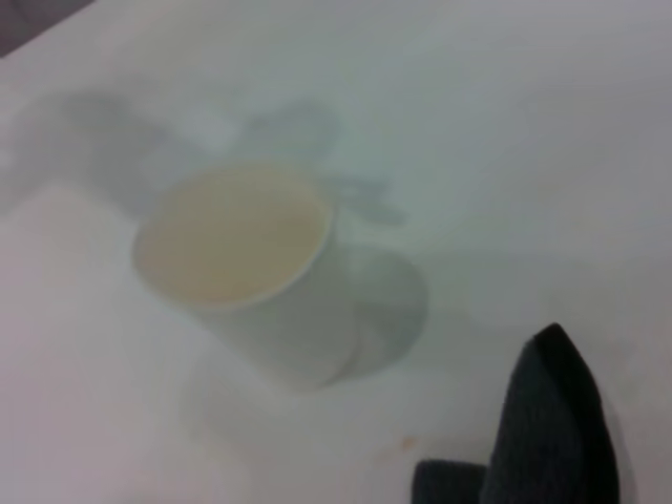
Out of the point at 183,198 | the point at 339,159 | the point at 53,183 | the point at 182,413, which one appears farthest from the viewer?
the point at 53,183

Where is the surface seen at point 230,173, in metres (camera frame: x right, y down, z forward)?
(-0.043, -0.030, 0.241)

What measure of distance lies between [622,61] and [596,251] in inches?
5.04

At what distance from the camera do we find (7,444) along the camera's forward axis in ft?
0.956

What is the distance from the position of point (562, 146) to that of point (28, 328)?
287mm

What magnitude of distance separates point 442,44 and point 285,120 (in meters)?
0.107

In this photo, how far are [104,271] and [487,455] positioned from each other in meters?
0.221

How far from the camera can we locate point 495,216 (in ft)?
0.986

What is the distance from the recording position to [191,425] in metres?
0.273

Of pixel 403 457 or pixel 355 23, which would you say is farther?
pixel 355 23

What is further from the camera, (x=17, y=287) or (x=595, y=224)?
(x=17, y=287)

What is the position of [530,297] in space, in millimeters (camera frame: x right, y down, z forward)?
(79, 19, 270)

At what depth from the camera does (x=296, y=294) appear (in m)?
0.208

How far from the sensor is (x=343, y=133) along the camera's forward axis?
36.4 centimetres

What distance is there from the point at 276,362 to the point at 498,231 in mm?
121

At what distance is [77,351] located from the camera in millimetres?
315

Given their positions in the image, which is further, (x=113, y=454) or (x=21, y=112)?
(x=21, y=112)

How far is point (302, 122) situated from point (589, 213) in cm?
17.3

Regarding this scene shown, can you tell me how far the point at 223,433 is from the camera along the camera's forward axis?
26.7 centimetres

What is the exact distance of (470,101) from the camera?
0.353 meters

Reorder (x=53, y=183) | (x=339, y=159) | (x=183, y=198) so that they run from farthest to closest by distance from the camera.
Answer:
(x=53, y=183)
(x=339, y=159)
(x=183, y=198)

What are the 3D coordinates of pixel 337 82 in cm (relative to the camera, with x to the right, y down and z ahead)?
(-0.3, -10.6, 39.4)

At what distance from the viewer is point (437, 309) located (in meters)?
0.278
